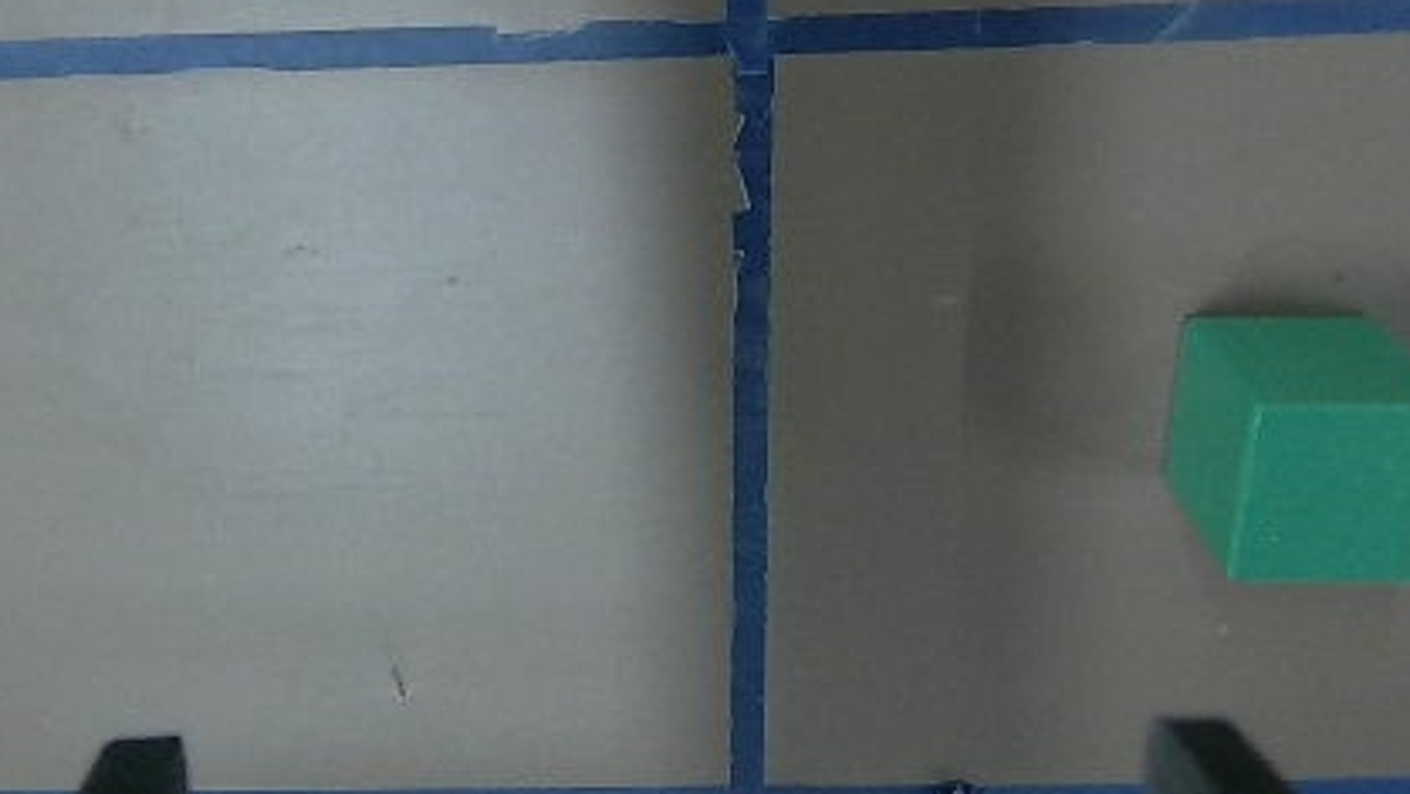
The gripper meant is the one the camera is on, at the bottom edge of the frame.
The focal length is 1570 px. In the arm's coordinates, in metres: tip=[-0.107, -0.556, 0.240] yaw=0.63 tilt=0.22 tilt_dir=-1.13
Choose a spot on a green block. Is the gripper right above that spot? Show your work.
Green block: pixel (1317, 434)
Where the gripper would land: (626, 110)
Error right in the picture ≈ 0.160 m
Error up in the picture ≈ -0.067 m
Picture right, in the arm's axes = (cos(yaw), sin(yaw)) = (cos(0.63), sin(0.63)) = (0.808, 0.589)
Picture up, in the arm's axes = (-sin(yaw), cos(yaw)) = (-0.589, 0.808)
Move = error right × picture right + error up × picture up = 0.160 × (0.808, 0.589) + (-0.067) × (-0.589, 0.808) = (0.169, 0.040) m
Target = tip + move = (-0.107, -0.556) + (0.169, 0.040) = (0.062, -0.516) m
Distance to move = √(0.169² + 0.040²) = 0.174 m
Lined up (within 0.02 m)? 0.174 ≥ 0.02, so no
